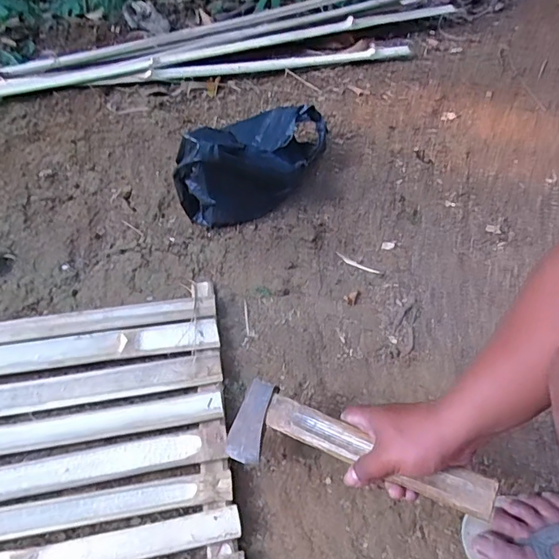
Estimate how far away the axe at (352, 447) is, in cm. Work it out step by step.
Edges: (236, 414), (488, 521)
True size ≈ 27.8 cm
Size in pixels = √((488 - 236)² + (521 - 414)²) = 274 px
Focal length ≈ 480 px
Distance = focal length · true size / size in pixels = 480 · 27.8 / 274 = 48.7 cm
